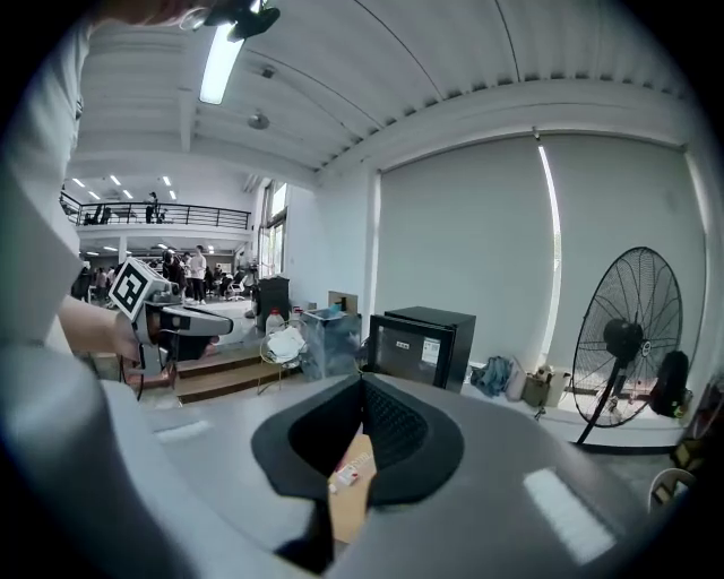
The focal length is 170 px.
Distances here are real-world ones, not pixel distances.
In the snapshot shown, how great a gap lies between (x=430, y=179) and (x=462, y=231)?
649 millimetres

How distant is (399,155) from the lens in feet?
5.31

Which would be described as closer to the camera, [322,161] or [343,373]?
[343,373]

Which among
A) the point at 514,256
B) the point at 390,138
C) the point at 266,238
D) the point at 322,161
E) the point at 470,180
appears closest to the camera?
the point at 514,256

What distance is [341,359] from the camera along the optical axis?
5.747ft

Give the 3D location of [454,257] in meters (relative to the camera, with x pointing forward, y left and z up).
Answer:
(1.425, -0.836, 0.311)

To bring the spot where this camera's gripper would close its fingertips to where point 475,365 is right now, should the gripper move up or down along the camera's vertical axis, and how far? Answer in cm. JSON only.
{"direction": "down", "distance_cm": 59.7}

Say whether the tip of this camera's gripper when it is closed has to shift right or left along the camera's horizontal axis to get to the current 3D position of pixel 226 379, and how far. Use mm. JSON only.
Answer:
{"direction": "left", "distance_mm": 1452}

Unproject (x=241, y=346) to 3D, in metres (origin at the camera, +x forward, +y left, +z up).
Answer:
(1.992, 1.623, -0.744)

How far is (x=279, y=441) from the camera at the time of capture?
0.04 m

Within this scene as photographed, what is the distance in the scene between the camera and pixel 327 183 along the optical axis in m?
2.35

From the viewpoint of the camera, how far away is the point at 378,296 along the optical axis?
79.88 inches

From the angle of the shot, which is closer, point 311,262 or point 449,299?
point 449,299

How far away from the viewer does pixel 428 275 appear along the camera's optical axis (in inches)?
63.40

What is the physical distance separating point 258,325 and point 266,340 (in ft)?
4.47

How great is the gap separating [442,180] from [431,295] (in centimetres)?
114.5

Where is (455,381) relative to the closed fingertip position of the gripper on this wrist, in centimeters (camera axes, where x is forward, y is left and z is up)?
(62.2, -46.9, -39.1)

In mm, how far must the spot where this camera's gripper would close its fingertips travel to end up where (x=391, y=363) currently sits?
736

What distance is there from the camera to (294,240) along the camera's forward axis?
3154mm

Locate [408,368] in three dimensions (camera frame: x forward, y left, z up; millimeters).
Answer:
(710, -210, -339)

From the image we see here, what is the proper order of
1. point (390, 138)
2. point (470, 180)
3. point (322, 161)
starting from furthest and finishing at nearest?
point (322, 161) > point (390, 138) > point (470, 180)

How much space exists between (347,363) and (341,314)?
21.84 inches

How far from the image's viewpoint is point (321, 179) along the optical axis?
236.2cm

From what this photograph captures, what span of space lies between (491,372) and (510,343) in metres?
0.30

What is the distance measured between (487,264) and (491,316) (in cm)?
43.9

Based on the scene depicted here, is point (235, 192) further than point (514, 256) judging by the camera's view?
Yes

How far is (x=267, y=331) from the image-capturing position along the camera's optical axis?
210.2cm
